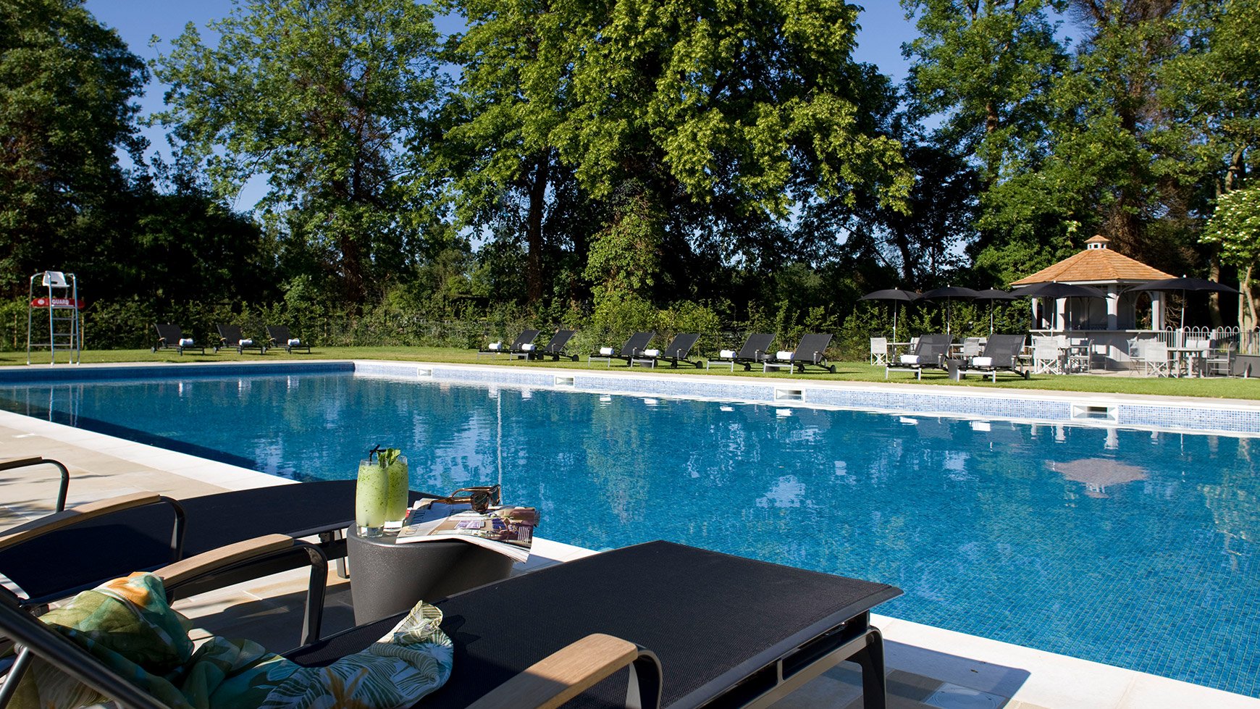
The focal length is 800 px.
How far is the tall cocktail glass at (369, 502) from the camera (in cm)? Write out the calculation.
Endpoints: (374, 459), (369, 535)
Real size: about 23.6 cm
Size in the image = sqrt((374 - 369)^2 + (535 - 459)^2) = 76 px
Distance = focal length * real size / size in the image = 800 * 23.6 / 76 = 248.4 cm
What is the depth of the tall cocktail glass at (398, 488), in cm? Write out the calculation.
Endpoints: (399, 454), (396, 531)
Real size: about 24.0 cm
Size in the image = sqrt((399 - 396)^2 + (531 - 454)^2) = 77 px
Distance = focal length * real size / size in the image = 800 * 24.0 / 77 = 249.4 cm
